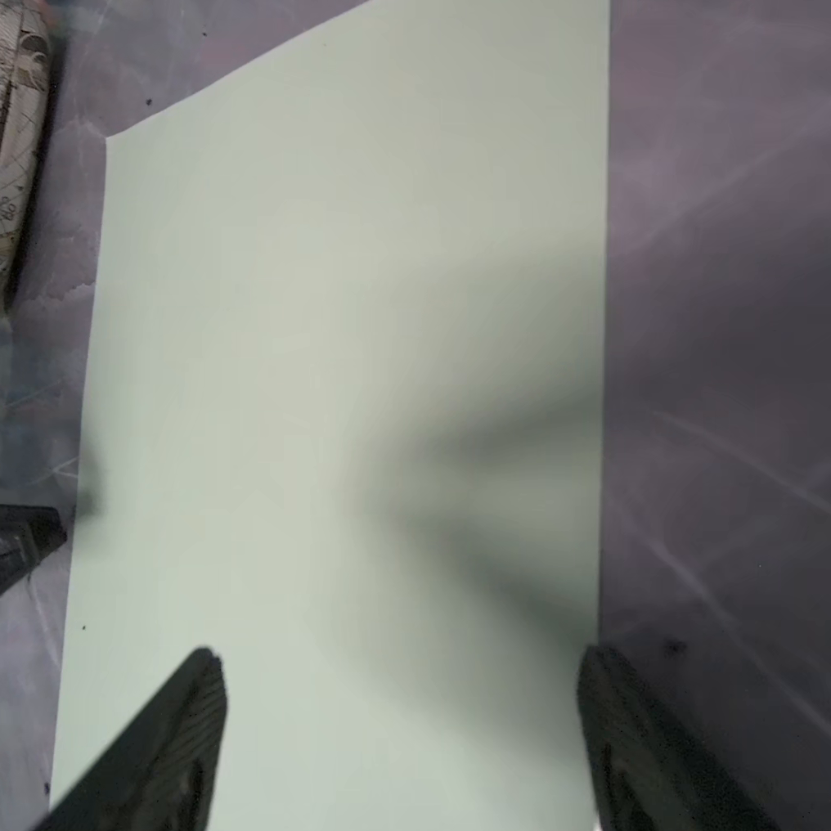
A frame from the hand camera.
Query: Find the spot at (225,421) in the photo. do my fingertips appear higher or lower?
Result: lower
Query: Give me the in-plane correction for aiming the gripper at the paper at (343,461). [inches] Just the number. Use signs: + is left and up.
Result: [0.5, 0.4]
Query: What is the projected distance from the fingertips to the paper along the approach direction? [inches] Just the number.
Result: 1.8
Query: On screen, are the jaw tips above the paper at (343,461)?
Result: no
